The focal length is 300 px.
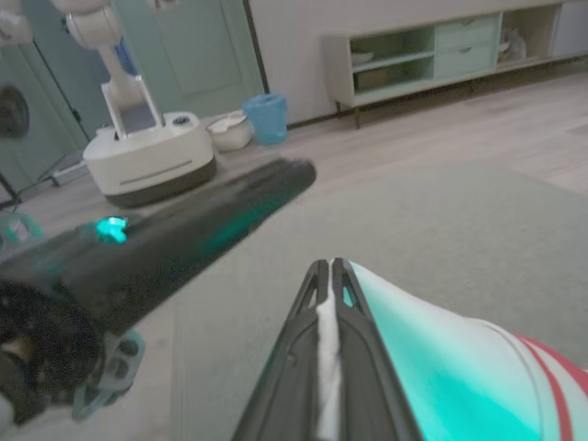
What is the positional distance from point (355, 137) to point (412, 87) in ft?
1.590

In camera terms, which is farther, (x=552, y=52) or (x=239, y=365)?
(x=552, y=52)

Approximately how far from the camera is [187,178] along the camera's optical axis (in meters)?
1.416

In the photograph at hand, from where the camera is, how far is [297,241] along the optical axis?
14.17 inches

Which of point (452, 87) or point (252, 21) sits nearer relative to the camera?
point (252, 21)

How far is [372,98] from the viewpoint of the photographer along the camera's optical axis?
1.802m

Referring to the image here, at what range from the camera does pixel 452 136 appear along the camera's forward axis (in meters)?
1.496

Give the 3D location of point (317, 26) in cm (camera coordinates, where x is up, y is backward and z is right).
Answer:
(117.6, -189.6, 14.8)

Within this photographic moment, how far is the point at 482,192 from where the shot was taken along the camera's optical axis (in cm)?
35.9

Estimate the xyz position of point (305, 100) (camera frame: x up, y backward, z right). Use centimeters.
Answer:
(80.2, -209.4, 8.6)

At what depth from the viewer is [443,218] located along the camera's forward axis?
0.323 meters

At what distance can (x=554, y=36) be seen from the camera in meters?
1.828

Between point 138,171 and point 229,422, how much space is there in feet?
4.306

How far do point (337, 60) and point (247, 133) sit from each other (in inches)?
26.86

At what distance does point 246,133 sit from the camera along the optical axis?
1932mm

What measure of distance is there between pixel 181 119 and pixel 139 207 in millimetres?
452

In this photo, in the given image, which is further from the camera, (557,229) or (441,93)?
(441,93)

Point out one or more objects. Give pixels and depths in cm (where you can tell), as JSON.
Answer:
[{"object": "garment", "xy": [547, 380]}, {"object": "sideboard", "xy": [455, 56], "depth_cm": 176.7}]
